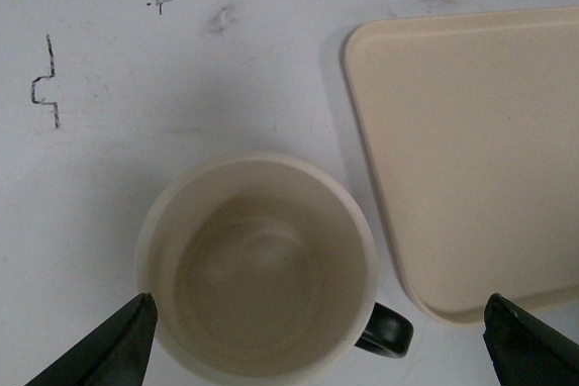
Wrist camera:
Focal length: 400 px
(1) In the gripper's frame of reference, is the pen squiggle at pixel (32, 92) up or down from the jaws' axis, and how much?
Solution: 0.8 centimetres up.
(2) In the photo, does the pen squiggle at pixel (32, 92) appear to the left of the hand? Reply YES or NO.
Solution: YES
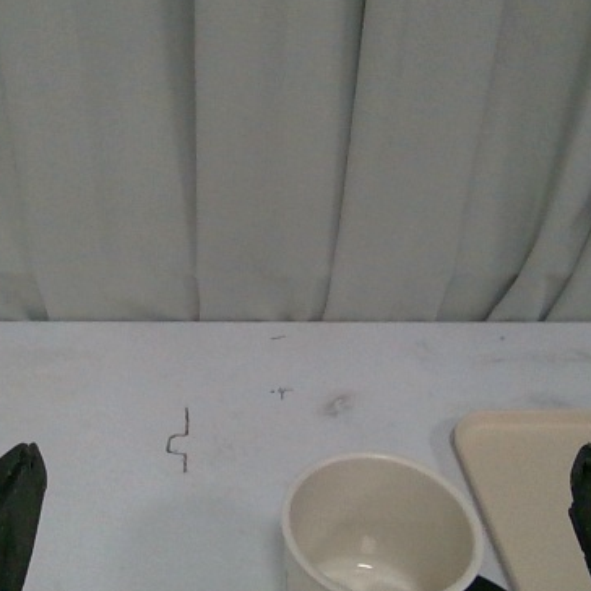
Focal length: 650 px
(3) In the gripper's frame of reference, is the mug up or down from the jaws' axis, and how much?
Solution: 25.9 centimetres down.
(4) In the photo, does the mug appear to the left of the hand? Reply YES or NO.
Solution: NO
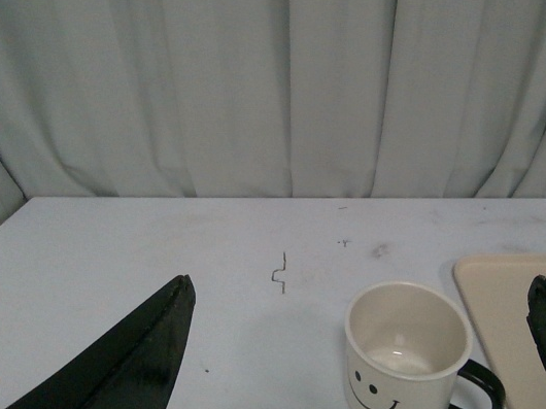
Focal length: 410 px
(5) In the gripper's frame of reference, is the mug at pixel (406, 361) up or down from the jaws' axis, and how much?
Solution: 25.9 centimetres down.
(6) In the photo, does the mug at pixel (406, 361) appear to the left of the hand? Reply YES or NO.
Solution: NO
